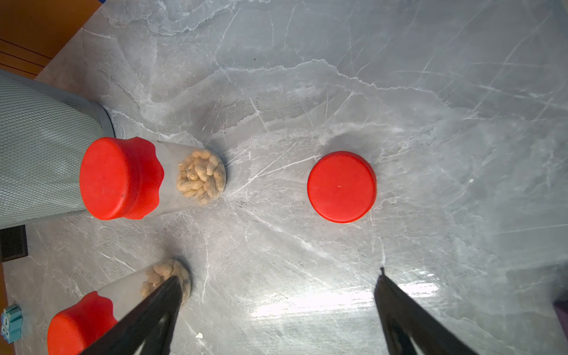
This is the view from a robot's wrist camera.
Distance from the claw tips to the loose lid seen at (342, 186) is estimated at 12.3 centimetres.
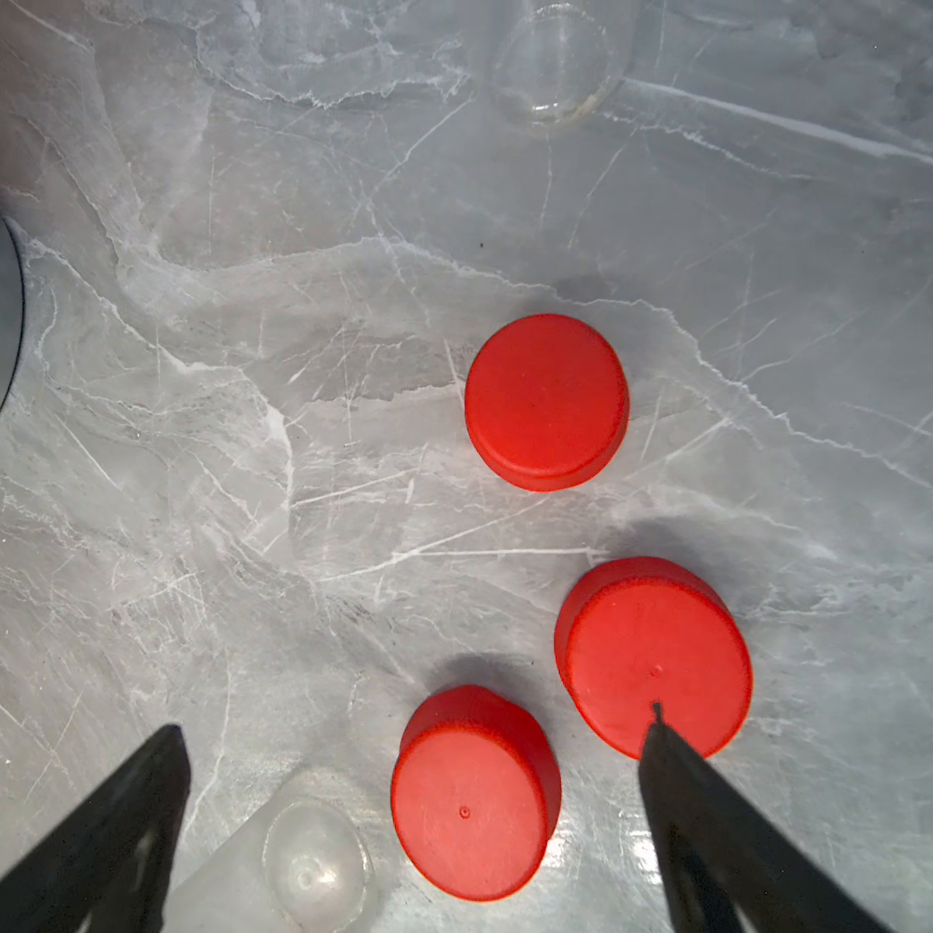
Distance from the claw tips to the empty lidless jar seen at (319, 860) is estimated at 21.3 centimetres.
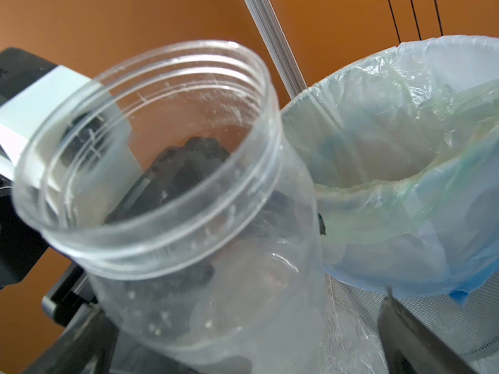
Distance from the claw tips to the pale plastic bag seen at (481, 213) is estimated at 19.6 centimetres.
